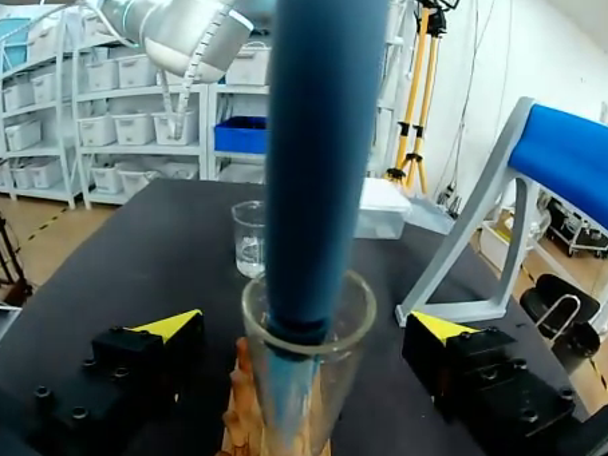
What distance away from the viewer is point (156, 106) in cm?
195.2

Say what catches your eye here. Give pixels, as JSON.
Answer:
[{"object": "beaker", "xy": [251, 240]}, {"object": "clear test tube", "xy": [304, 405]}]

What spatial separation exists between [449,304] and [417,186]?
2.254m

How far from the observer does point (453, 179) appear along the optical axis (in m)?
2.320

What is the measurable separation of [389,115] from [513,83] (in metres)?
1.466

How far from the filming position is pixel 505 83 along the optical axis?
1.897 metres

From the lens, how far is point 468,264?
42.4 centimetres

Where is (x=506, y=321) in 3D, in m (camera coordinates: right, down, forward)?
(0.278, 0.133, 0.300)

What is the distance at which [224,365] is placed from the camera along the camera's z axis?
9.37 inches

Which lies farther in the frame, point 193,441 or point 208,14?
point 208,14

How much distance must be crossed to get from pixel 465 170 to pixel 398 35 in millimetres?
1486

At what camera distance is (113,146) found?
65.72 inches

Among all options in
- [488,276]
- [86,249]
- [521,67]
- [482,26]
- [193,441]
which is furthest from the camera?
[521,67]

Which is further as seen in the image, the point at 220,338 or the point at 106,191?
the point at 106,191

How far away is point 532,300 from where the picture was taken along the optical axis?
34.33 inches

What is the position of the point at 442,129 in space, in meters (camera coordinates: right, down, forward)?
(1.210, -0.855, 2.147)

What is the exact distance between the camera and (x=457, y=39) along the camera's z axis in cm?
174.4

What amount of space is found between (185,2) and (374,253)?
1.375 feet
